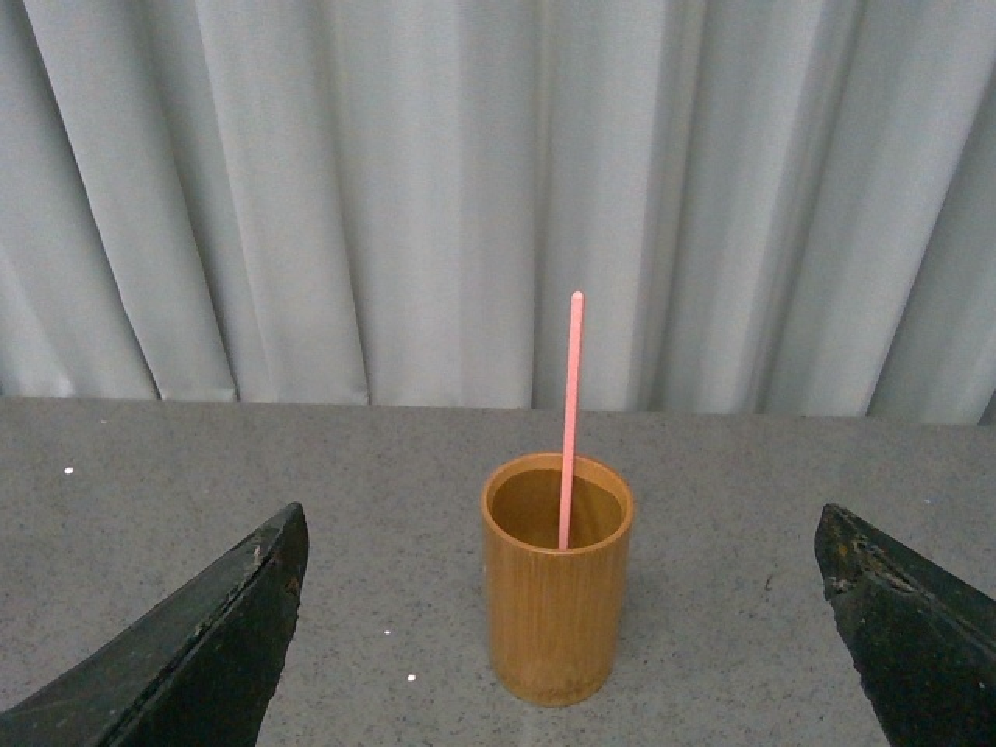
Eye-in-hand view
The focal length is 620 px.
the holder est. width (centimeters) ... 7.5
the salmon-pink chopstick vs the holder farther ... salmon-pink chopstick
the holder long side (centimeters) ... 14.8
